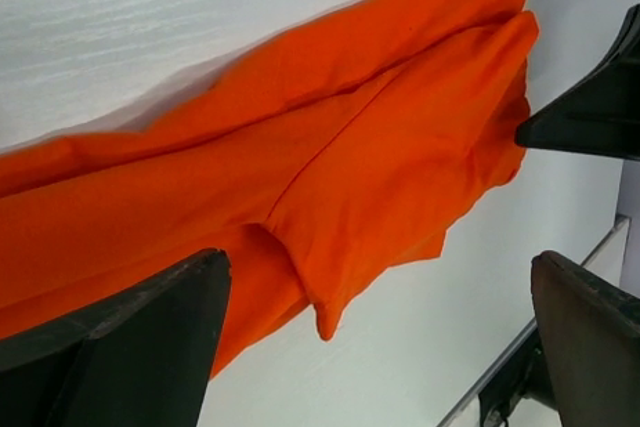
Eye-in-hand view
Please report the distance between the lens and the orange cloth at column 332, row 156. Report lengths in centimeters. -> 25.2 cm
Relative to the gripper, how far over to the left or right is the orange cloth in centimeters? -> Left by 2.6 cm
